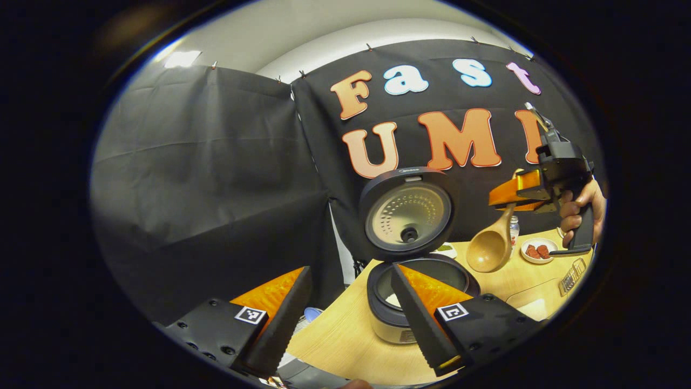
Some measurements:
Q1. What's the distance from my viewpoint to the point at (420,256)? Use a full sentence.
A1. Looking through the camera, the point at (420,256) is about 38.8 centimeters away.

Q2. What's the camera's distance to the point at (436,259)? Use a full sentence.
A2. The image puts the point at (436,259) at a depth of 35.9 centimeters.

Q3. how far is it the point at (420,256) to the point at (436,259)
Use a full sentence.
A3. The segment joining the point at (420,256) and the point at (436,259) has a length of 4.4 centimeters.

